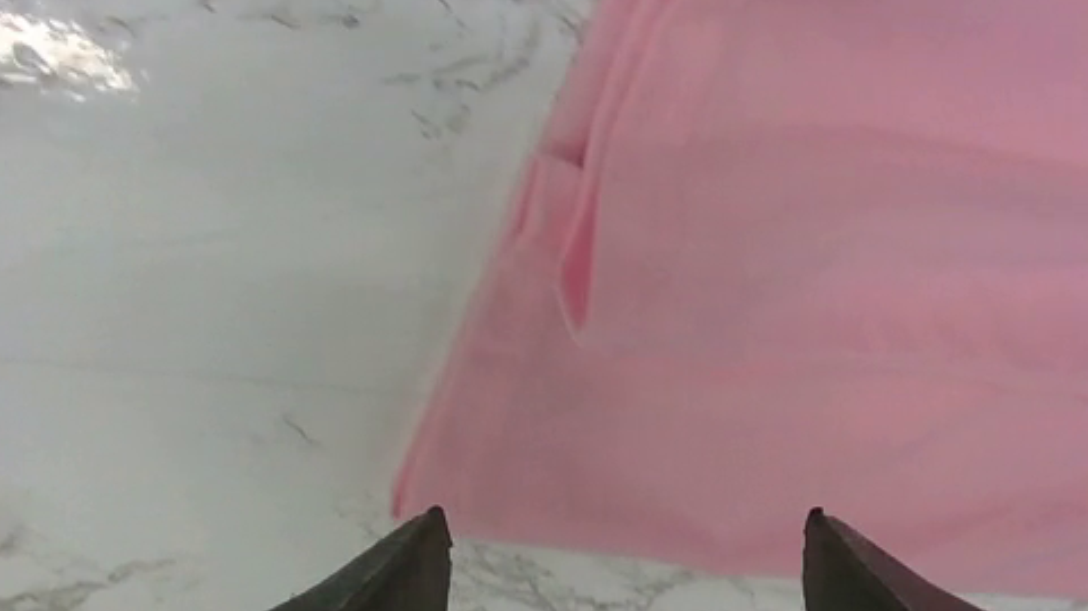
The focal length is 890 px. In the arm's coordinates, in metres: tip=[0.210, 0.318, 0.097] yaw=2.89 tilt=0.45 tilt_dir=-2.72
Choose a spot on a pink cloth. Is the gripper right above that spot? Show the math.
Pink cloth: pixel (937, 220)
Where the gripper would land: (493, 307)
Error right in the picture ≈ 0.129 m
Error up in the picture ≈ 0.006 m
Picture right, in the arm's axes = (cos(yaw), sin(yaw)) = (cos(2.89), sin(2.89)) = (-0.969, 0.249)
Picture up, in the arm's axes = (-sin(yaw), cos(yaw)) = (-0.249, -0.969)
Move = error right · picture right + error up · picture up = 0.129 · (-0.969, 0.249) + 0.006 · (-0.249, -0.969) = (-0.126, 0.026) m
New position = tip + move = (0.210, 0.318) + (-0.126, 0.026) = (0.084, 0.344) m
Length of the move = √((-0.126)² + 0.026²) = 0.129 m
Lined up (within 0.02 m)? 0.129 ≥ 0.02, so no
